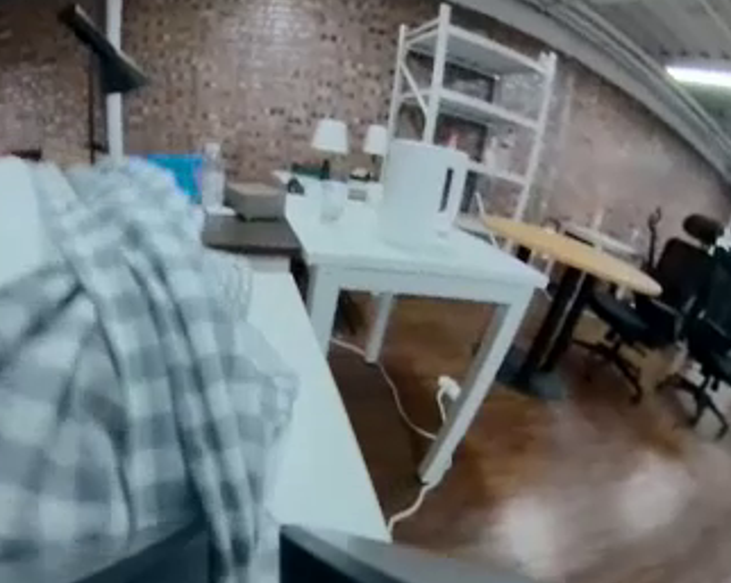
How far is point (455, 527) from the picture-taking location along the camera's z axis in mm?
1012

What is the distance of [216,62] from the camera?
2257 mm

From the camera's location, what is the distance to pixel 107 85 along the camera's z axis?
599mm

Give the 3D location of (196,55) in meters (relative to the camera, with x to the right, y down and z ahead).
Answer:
(-1.096, -1.839, 2.185)

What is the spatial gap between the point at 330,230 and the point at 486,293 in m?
0.40

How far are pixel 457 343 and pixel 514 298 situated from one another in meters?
1.37

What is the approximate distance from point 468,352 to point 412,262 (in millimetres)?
1529

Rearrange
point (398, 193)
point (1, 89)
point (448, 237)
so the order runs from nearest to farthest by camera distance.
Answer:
point (398, 193) < point (448, 237) < point (1, 89)

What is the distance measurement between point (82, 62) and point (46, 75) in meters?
0.33

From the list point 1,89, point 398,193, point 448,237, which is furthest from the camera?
point 1,89

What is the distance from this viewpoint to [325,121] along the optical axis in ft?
6.67

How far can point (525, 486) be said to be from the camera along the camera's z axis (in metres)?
1.25

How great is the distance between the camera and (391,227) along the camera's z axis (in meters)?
0.84

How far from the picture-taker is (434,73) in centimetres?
220.1

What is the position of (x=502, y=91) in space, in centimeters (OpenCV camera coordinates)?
(129.0, -176.3, 303.9)

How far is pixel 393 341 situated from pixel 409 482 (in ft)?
3.17

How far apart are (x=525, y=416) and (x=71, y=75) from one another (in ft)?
12.31

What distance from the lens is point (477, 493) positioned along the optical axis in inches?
45.93

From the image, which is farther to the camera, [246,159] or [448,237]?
[246,159]

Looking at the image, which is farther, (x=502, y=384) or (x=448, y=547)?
(x=502, y=384)

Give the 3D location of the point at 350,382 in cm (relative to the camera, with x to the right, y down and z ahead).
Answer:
(-5.7, 42.2, 160.0)

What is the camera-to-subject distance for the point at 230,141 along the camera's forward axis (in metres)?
2.50
